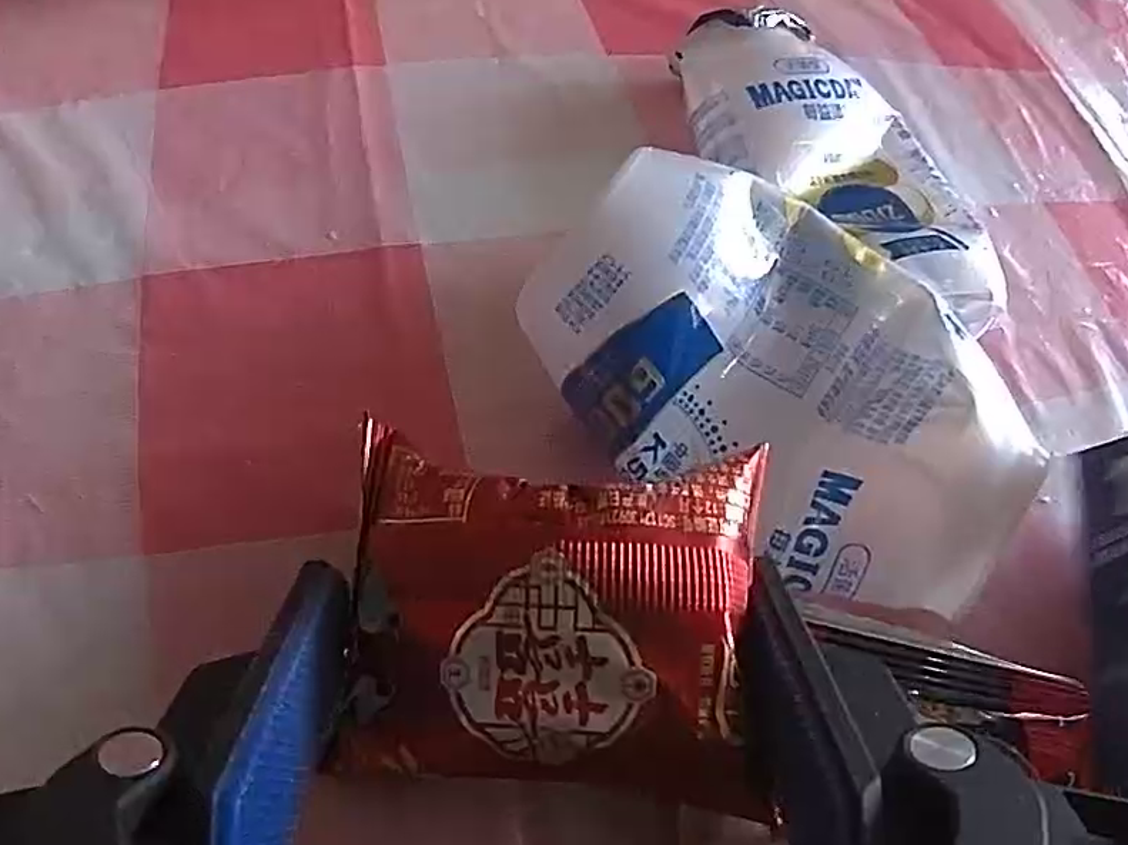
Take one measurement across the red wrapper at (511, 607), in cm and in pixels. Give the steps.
Actual size ~ 4.9 cm
Edge pixels: (359, 591), (737, 631)
Apparent size = sqrt((737 - 359)**2 + (631 - 591)**2) = 380 px
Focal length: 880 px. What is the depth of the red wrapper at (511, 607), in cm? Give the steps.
Depth = focal length * actual size / apparent size = 880 * 4.9 / 380 = 11.3 cm
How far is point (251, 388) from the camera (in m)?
0.146
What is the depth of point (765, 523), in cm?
13.4
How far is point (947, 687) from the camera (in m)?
0.124
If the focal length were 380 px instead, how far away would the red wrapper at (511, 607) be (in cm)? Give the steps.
Depth = focal length * actual size / apparent size = 380 * 4.9 / 380 = 4.9 cm
